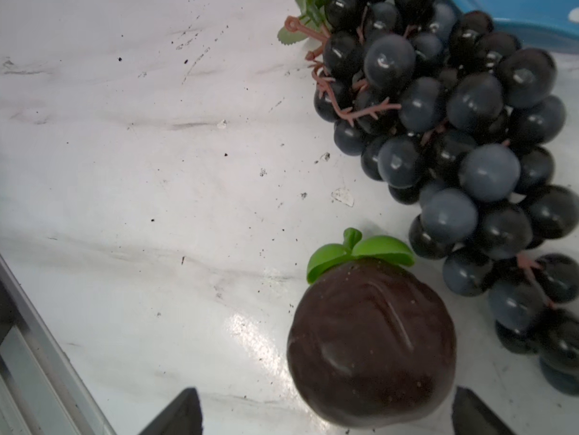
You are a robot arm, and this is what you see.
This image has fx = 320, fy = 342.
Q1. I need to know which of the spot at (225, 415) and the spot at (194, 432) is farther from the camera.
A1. the spot at (225, 415)

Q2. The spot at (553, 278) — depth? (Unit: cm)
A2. 10.6 cm

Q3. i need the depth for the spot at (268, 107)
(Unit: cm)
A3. 19.9 cm

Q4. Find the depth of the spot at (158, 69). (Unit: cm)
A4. 24.6 cm

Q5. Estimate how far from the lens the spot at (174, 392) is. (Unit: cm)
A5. 18.3 cm

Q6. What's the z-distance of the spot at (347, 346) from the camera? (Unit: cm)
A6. 9.4 cm

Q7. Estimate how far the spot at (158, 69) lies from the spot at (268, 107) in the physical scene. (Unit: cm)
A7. 10.0 cm

